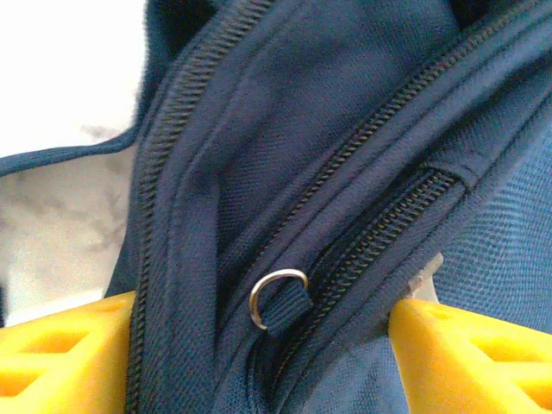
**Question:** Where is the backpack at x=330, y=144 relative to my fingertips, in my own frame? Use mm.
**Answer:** Right: 12 mm, up: 49 mm, forward: 14 mm.

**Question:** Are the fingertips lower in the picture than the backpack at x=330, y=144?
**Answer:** Yes.

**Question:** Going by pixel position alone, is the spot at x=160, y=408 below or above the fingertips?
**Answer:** Below.

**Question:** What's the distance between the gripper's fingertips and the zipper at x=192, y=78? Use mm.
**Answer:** 68 mm.

